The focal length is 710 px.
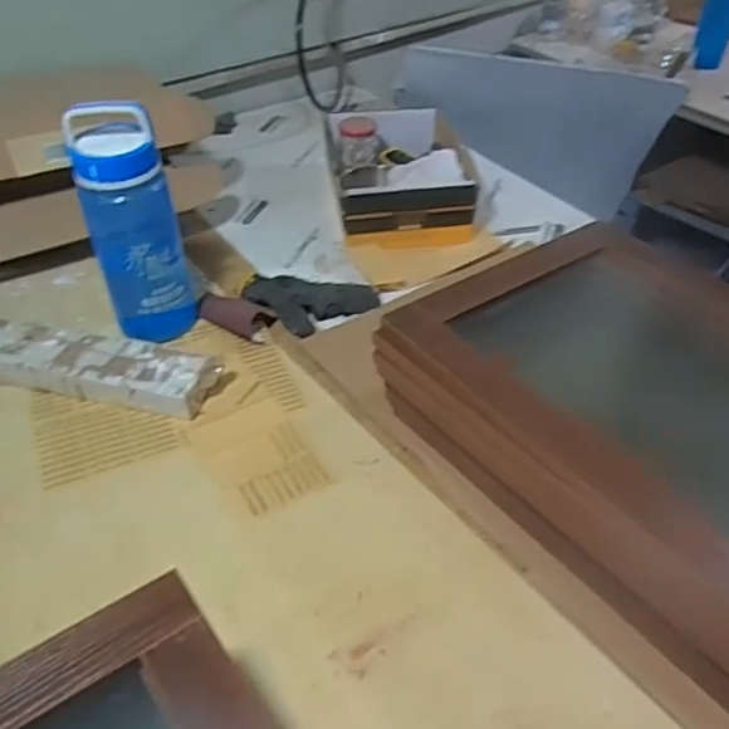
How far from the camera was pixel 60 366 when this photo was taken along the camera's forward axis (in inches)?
32.55

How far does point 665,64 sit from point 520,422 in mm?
1257

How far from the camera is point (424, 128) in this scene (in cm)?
127.1

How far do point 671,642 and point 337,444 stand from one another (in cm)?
37.2

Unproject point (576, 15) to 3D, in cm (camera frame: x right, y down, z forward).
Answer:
(55.3, -91.0, 184.0)

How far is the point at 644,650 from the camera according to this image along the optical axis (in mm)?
607

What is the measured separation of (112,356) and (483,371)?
0.439 m

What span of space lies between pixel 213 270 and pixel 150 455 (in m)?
0.359

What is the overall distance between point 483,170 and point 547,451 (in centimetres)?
78.1

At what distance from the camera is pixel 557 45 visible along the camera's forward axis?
5.930ft

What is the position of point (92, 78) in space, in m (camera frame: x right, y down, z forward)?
(-0.406, -0.427, 1.052)

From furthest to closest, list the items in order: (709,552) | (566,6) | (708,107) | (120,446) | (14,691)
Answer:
(566,6) > (708,107) > (120,446) > (709,552) > (14,691)

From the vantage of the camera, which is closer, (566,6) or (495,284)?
(495,284)

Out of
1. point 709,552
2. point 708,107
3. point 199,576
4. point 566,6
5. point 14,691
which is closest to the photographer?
point 14,691

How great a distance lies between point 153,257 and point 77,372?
0.161 m

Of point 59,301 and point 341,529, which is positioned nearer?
point 341,529

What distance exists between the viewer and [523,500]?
2.256 feet

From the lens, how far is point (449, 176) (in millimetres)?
1107

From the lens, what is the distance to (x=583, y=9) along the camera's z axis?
1.838 meters

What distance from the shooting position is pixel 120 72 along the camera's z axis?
1074 millimetres

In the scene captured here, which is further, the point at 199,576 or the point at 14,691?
the point at 199,576

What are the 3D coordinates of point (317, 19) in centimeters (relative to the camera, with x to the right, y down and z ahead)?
(-9.5, -69.5, 142.1)

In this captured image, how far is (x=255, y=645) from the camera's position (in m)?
0.607
